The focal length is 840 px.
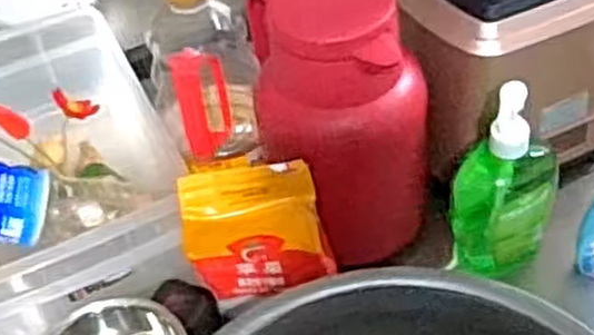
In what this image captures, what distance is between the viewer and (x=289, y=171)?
618 millimetres

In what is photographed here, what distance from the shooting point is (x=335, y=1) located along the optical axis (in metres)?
0.64

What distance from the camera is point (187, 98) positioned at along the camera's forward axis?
0.70m

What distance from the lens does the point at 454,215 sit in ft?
2.41

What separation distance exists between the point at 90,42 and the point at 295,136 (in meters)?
0.27

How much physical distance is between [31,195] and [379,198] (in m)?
0.29

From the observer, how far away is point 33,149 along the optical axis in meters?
0.82

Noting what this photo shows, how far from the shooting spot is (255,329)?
618 mm

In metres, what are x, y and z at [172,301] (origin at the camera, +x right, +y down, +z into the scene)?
(-0.102, 0.110, 0.694)

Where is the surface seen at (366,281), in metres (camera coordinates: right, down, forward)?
(0.052, 0.084, 0.620)

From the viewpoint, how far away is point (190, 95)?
0.70 m

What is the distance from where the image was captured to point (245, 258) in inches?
26.55

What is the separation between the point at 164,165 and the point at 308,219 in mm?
241

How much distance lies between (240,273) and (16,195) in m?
0.18

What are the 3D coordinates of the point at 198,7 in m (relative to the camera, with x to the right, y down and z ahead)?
(-0.078, -0.126, 0.675)

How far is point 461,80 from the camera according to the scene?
0.77m

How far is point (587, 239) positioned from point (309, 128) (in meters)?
0.25

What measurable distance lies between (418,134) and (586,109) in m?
0.18
